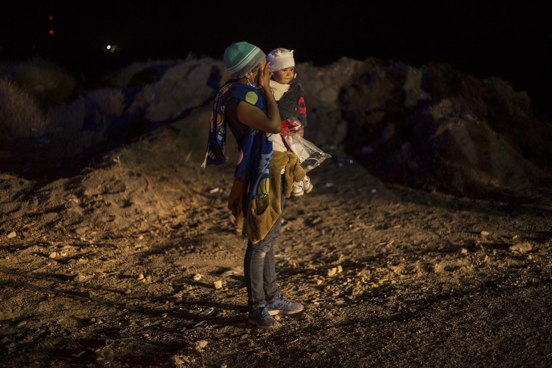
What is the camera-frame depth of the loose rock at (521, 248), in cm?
404.3
